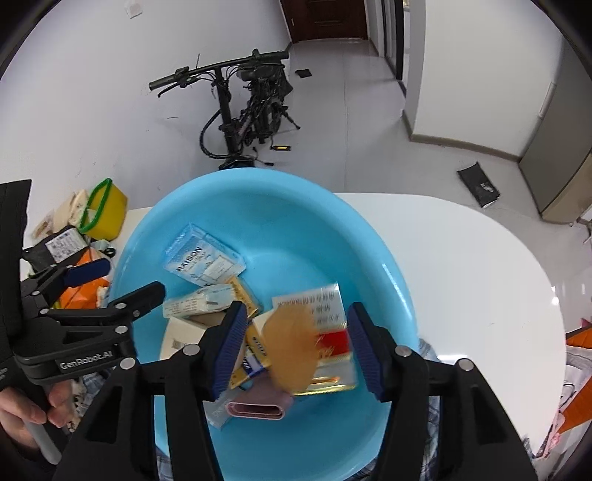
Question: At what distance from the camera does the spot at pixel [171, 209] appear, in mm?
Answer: 202 mm.

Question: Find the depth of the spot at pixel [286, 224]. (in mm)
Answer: 206 mm.

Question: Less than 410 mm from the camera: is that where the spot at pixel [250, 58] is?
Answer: Nope.

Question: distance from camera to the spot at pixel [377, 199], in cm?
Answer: 32.4 cm.

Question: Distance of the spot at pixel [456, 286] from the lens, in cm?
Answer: 24.8 cm.

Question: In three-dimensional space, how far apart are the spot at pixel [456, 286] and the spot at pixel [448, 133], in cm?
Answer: 144.9 cm.

